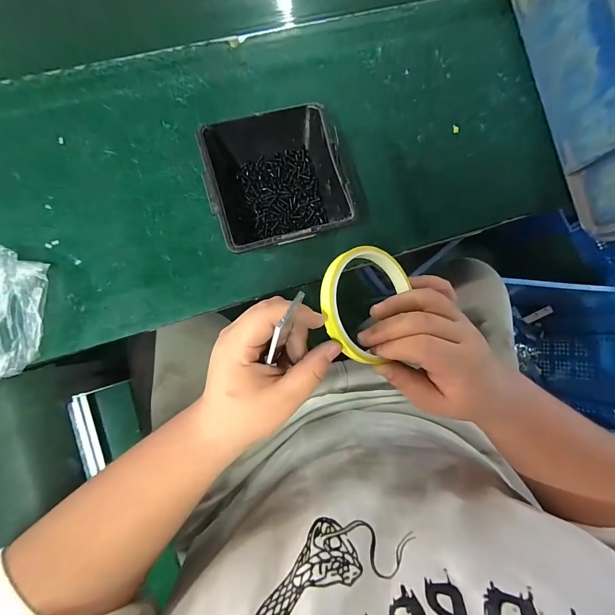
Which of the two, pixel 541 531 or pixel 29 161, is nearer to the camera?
pixel 541 531

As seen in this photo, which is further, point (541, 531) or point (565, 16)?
point (565, 16)

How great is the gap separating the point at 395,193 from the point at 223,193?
0.606 ft

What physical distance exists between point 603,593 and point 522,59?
0.51 metres

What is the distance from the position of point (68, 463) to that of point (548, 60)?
0.67 meters

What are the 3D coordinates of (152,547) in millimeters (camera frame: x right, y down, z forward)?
(-118, 183, 235)

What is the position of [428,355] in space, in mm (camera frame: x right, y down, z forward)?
(84, 34, 215)

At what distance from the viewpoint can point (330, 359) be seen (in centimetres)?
21.9

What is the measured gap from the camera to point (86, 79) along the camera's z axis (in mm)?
320

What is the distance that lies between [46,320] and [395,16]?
50.6 centimetres

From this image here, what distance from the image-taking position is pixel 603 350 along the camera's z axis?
921mm

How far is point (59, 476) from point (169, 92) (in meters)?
0.40

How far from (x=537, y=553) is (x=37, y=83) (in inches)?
23.02

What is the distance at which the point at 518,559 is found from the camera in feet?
0.64

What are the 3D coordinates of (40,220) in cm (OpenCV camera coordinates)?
(-26.1, -8.5, 30.2)

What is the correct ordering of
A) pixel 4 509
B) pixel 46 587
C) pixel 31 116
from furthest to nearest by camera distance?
pixel 31 116
pixel 4 509
pixel 46 587

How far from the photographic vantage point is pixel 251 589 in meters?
0.20

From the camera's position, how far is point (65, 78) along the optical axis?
1.043 feet

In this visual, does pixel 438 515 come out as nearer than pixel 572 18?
Yes

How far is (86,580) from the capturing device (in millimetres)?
207

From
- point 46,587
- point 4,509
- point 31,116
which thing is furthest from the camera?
point 31,116

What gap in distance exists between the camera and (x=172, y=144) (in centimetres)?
32.6

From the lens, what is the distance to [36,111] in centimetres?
31.0
